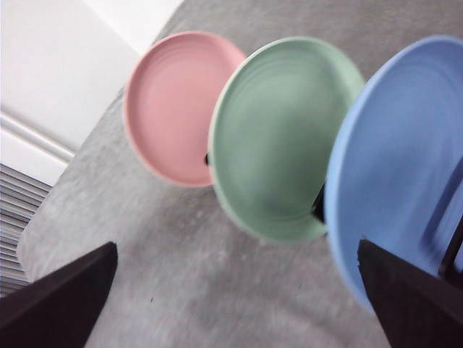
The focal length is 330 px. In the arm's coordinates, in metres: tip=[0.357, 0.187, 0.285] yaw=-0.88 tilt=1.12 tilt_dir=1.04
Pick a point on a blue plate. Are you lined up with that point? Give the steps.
Blue plate: pixel (405, 167)
Going straight down, the gripper lands at: (396, 347)
Offset right in the picture ≈ 0.059 m
Offset up in the picture ≈ 0.111 m
Picture right, in the arm's axes = (cos(yaw), sin(yaw)) = (cos(-0.88), sin(-0.88)) = (0.637, -0.771)
Picture up, in the arm's axes = (-sin(yaw), cos(yaw)) = (0.771, 0.637)
Move = offset right × picture right + offset up × picture up = 0.059 × (0.637, -0.771) + 0.111 × (0.771, 0.637) = (0.123, 0.025) m
Goal = tip + move = (0.357, 0.187) + (0.123, 0.025) = (0.480, 0.212) m
Length of the move = √(0.123² + 0.025²) = 0.126 m
Lined up (within 0.02 m)? 0.126 ≥ 0.02, so no
